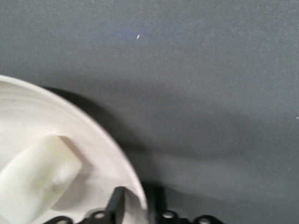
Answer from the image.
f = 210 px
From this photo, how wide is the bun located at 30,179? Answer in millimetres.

40 millimetres

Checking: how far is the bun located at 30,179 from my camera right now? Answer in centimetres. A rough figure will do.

14 centimetres

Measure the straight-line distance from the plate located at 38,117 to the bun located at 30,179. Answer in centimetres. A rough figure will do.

4 centimetres

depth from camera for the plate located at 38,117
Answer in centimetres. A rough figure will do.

14 centimetres

